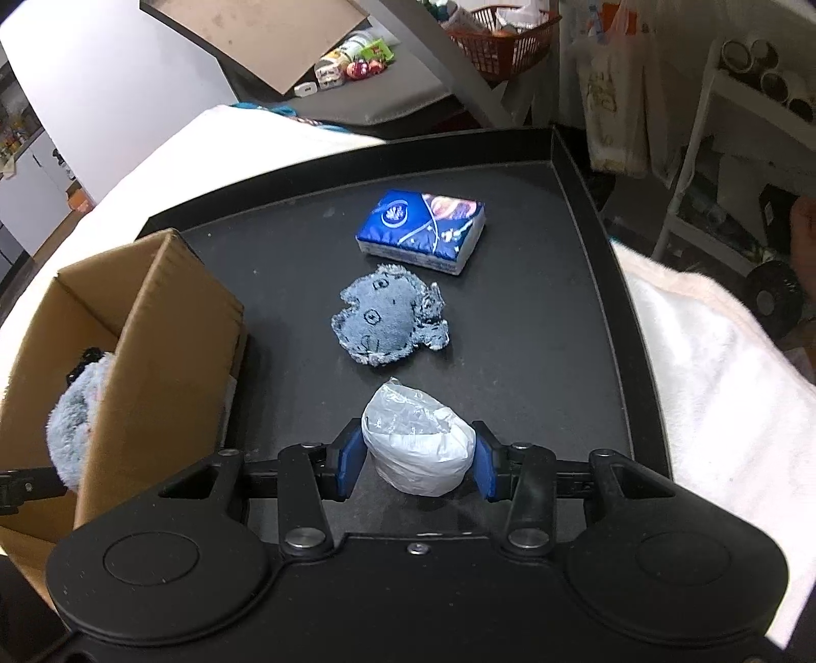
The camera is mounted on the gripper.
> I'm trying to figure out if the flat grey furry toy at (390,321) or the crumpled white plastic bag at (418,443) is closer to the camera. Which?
The crumpled white plastic bag
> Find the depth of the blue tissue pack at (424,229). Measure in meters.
About 0.233 m
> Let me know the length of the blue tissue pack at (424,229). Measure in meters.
About 0.076 m
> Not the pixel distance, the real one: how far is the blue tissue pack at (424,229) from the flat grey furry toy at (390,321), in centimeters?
About 6.7 cm
